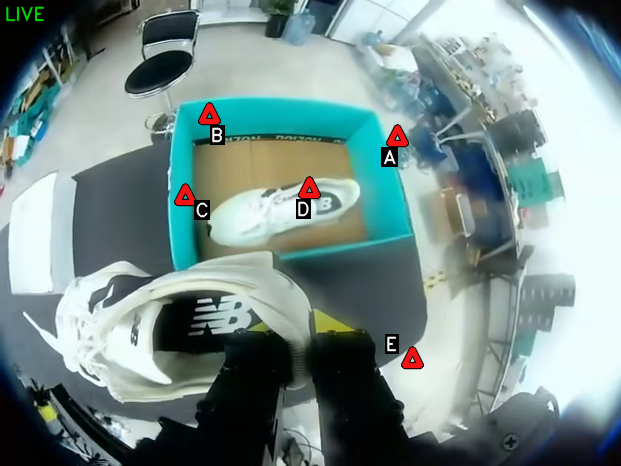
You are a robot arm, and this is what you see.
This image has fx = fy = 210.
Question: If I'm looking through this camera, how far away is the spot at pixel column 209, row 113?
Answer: 30.4 centimetres

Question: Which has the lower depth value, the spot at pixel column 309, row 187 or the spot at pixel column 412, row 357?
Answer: the spot at pixel column 309, row 187

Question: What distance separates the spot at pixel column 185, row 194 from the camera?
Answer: 32.2 centimetres

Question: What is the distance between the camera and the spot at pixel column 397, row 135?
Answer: 168.1 centimetres

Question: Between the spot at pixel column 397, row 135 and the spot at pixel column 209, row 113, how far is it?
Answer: 190.5 centimetres

